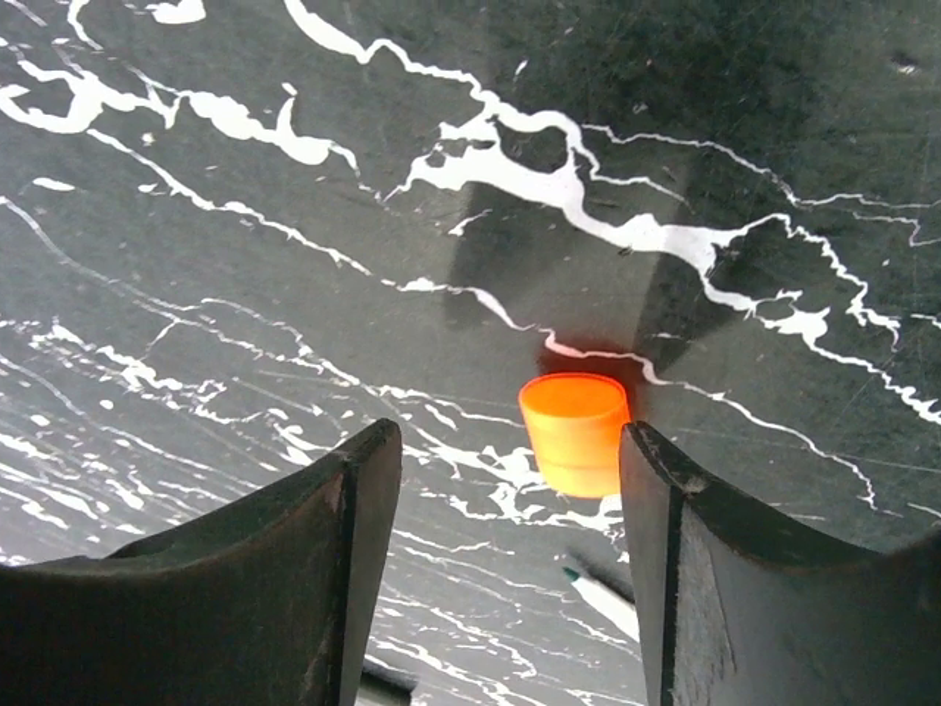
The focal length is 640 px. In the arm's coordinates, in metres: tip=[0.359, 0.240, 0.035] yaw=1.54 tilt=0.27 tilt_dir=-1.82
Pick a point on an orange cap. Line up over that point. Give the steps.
Orange cap: at (572, 403)
Spot straight below the gripper: (522, 393)
Gap right in the image ≈ 0.013 m
Gap up in the image ≈ 0.002 m
Image right, in the arm's axes = (cos(yaw), sin(yaw)) = (cos(1.54), sin(1.54)) = (0.031, 1.000)
Image up, in the arm's axes = (-sin(yaw), cos(yaw)) = (-1.000, 0.031)
Move = gap right * image right + gap up * image up = 0.013 * (0.031, 1.000) + 0.002 * (-1.000, 0.031) = (-0.002, 0.013) m
Goal = tip + move = (0.359, 0.240) + (-0.002, 0.013) = (0.357, 0.253) m
Length of the move = sqrt((-0.002)^2 + 0.013^2) = 0.013 m
Lined up before moving (within 0.02 m)? 0.013 < 0.02, so yes
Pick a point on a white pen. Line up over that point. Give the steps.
White pen: at (597, 594)
Spot straight below the gripper: (522, 393)
Gap right in the image ≈ 0.026 m
Gap up in the image ≈ -0.108 m
Image right, in the arm's axes = (cos(yaw), sin(yaw)) = (cos(1.54), sin(1.54)) = (0.031, 1.000)
Image up, in the arm's axes = (-sin(yaw), cos(yaw)) = (-1.000, 0.031)
Move = gap right * image right + gap up * image up = 0.026 * (0.031, 1.000) + (-0.108) * (-1.000, 0.031) = (0.109, 0.023) m
Goal = tip + move = (0.359, 0.240) + (0.109, 0.023) = (0.468, 0.263) m
Length of the move = sqrt(0.109^2 + 0.023^2) = 0.111 m
Lined up before moving (within 0.02 m)? 0.111 >= 0.02, so no
